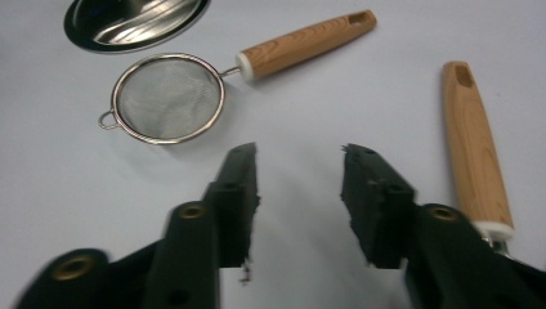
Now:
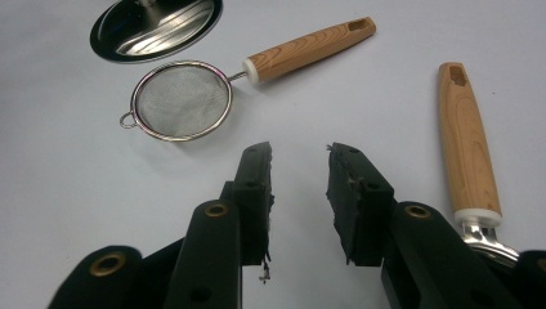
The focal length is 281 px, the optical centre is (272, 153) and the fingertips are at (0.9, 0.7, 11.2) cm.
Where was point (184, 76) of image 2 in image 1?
[171, 70]
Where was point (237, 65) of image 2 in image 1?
[230, 59]
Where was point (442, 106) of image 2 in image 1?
[448, 108]
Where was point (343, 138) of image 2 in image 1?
[344, 139]
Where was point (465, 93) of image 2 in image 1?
[472, 95]
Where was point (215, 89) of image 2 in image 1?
[206, 85]
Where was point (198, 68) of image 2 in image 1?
[187, 62]
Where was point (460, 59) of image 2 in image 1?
[464, 58]
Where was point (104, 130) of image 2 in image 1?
[82, 131]
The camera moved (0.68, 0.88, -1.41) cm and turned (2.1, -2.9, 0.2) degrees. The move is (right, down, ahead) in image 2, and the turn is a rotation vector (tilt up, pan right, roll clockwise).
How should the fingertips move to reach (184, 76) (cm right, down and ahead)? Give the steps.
Same point in image 1: (171, 70)
Lens distortion: small
With the camera's turn undone = (171, 70) rotated by (-2.1, 2.9, -0.2) degrees = (187, 83)
Disparity in y = 83 − 76 = 7 px, too small to triangulate
Depth ≈ 21.5 cm
Right of the camera = (x − centre x) × depth ÷ focal length = (184 − 272) × 21.5 ÷ 281 = -6.7 cm
Down from the camera = (y − centre y) × depth ÷ focal length = (76 − 153) × 21.5 ÷ 281 = -5.9 cm
From the fingertips = (right, down, depth) − fingertips = (-6.7, -5.9, 21.5) − (0.9, 0.7, 11.2) = (-7.6, -6.6, 10.3) cm
Between the fingers? no
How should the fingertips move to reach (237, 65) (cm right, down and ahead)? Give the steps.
Same point in image 1: (230, 59)
Lens distortion: small
With the camera's turn undone = (230, 59) rotated by (-2.1, 2.9, -0.2) degrees = (245, 71)
Disparity in x = 245 − 237 = 8 px, too small to triangulate
Depth ≈ 24.7 cm
Right of the camera = (x − centre x) × depth ÷ focal length = (237 − 272) × 24.7 ÷ 281 = -3.1 cm
Down from the camera = (y − centre y) × depth ÷ focal length = (65 − 153) × 24.7 ÷ 281 = -7.7 cm
From the fingertips = (right, down, depth) − fingertips = (-3.1, -7.7, 24.7) − (0.9, 0.7, 11.2) = (-4.0, -8.4, 13.5) cm
Between the fingers? no
